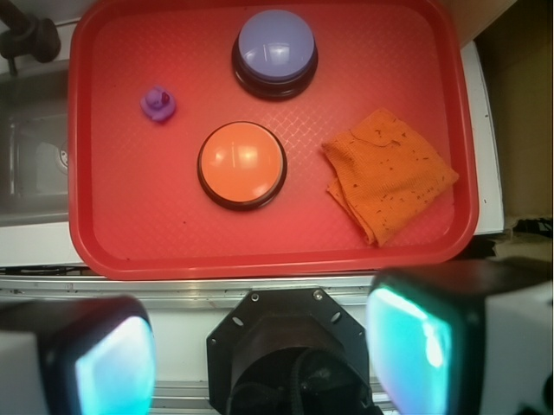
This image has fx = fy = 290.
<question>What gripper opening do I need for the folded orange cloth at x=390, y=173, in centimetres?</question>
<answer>~10.3 centimetres.</answer>
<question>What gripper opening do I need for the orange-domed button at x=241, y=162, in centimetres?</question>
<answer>~8.1 centimetres.</answer>
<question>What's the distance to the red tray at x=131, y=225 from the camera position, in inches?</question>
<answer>~11.2 inches.</answer>
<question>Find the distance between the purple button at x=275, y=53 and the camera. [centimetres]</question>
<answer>~26.0 centimetres.</answer>
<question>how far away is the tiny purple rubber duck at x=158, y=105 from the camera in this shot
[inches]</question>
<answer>~10.7 inches.</answer>
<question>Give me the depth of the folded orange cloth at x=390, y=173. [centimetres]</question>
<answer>~26.6 centimetres.</answer>
